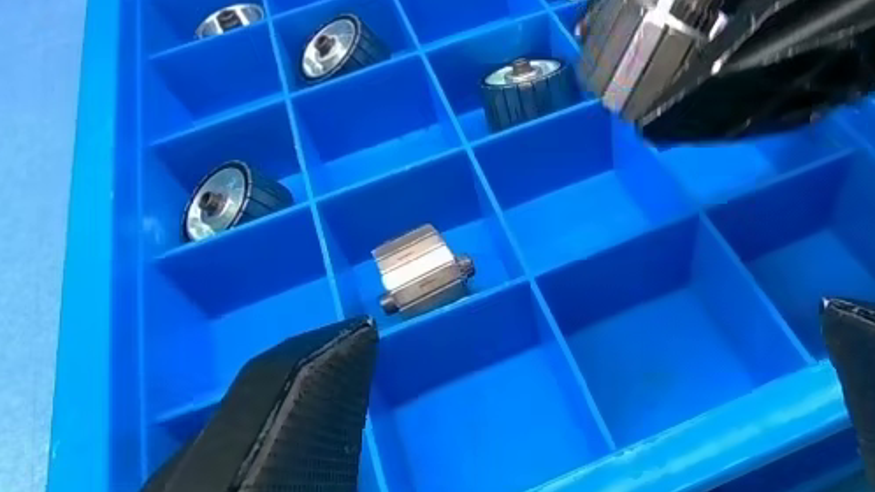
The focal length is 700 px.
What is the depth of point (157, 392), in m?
0.163
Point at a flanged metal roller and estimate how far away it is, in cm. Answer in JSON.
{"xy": [236, 195], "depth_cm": 21.0}
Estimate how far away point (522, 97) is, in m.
0.228
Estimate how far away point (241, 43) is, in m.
0.255
